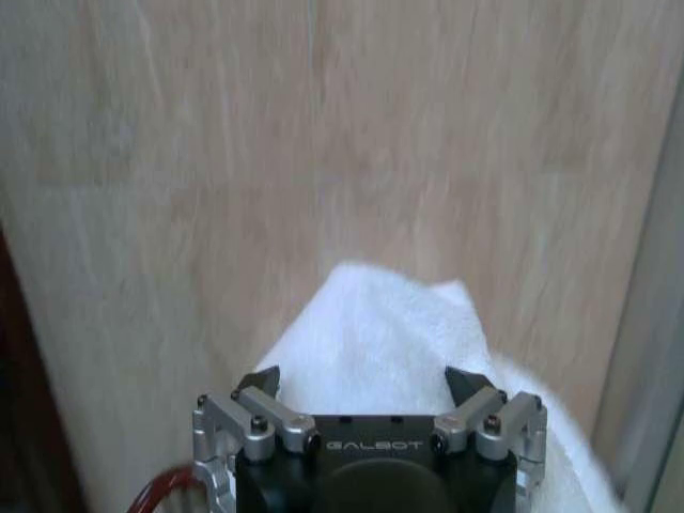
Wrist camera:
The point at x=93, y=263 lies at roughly 28 cm from the camera.
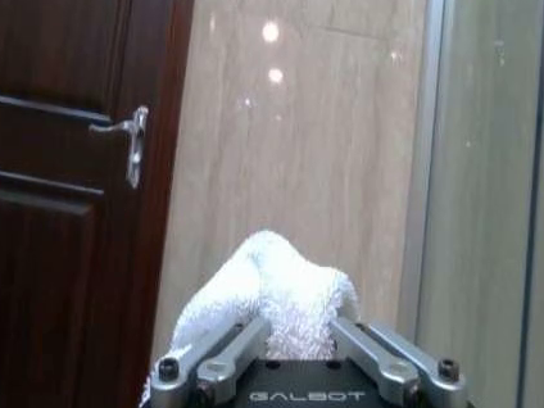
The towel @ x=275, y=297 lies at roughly 18 cm from the camera.
